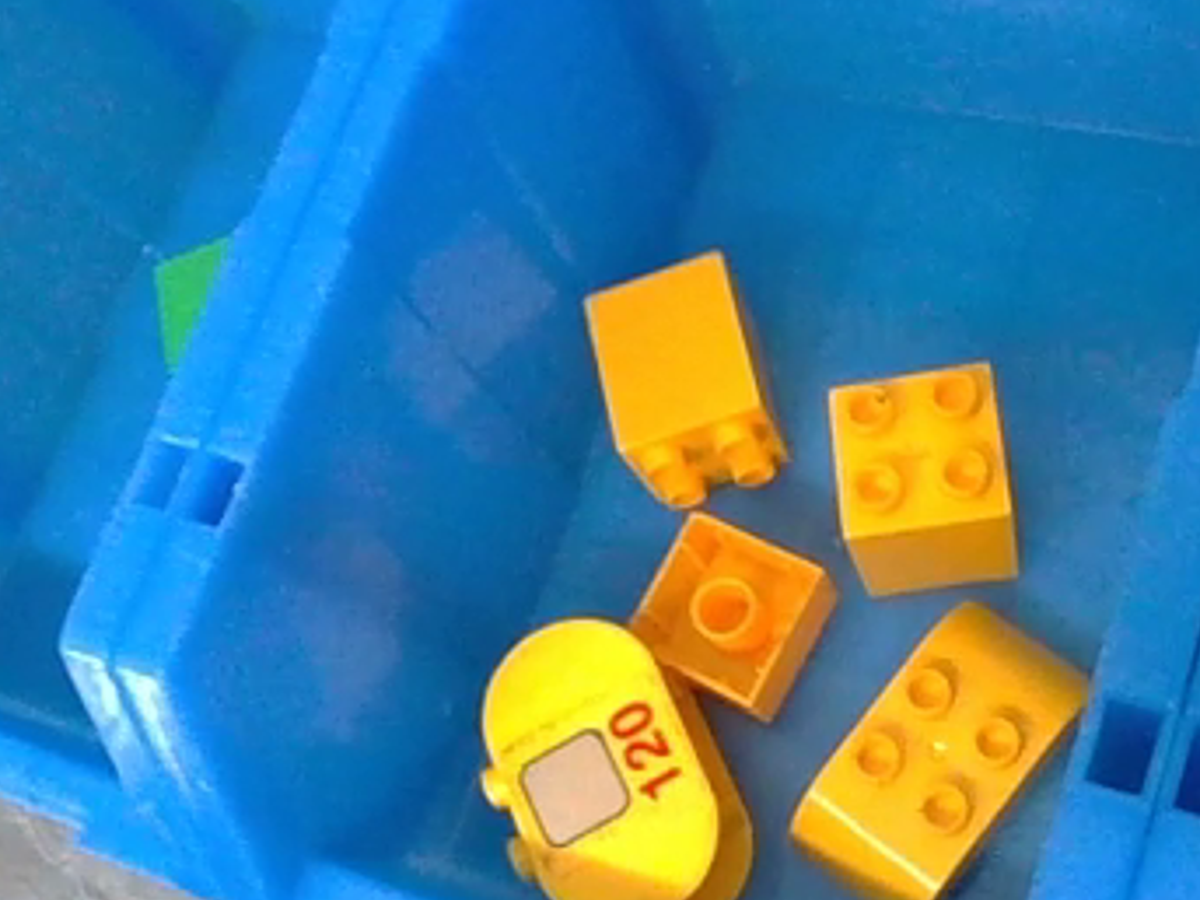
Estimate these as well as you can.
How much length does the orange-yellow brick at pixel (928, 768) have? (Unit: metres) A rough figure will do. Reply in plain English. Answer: The longest side of the orange-yellow brick at pixel (928, 768) is approximately 0.06 meters.
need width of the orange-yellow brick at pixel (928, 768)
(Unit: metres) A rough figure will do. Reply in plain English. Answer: The orange-yellow brick at pixel (928, 768) has a width of 0.03 meters.
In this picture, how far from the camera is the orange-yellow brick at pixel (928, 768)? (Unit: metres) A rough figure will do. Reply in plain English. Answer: From the lens, the orange-yellow brick at pixel (928, 768) is about 0.26 meters away.
